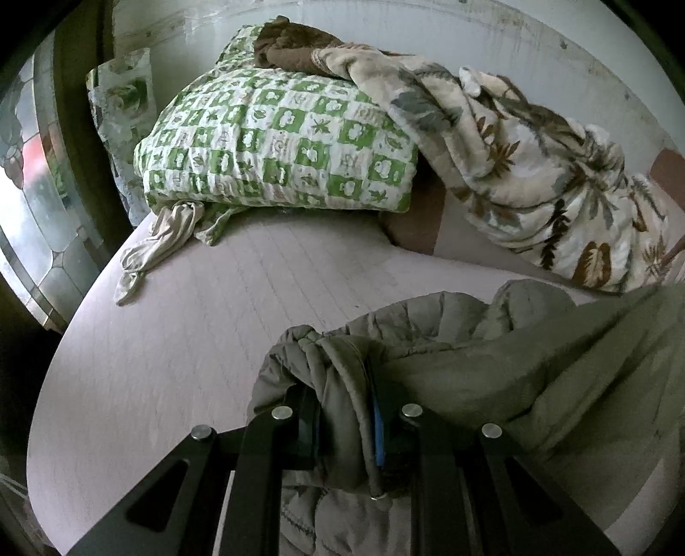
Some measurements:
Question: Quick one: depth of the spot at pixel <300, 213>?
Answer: About 453 mm from the camera.

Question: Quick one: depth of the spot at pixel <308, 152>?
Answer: About 300 mm from the camera.

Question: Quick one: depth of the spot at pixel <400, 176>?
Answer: About 301 mm from the camera.

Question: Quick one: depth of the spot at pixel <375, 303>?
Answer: About 355 mm from the camera.

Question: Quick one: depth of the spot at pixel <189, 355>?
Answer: About 280 mm from the camera.

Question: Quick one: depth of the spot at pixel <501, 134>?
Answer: About 341 mm from the camera.

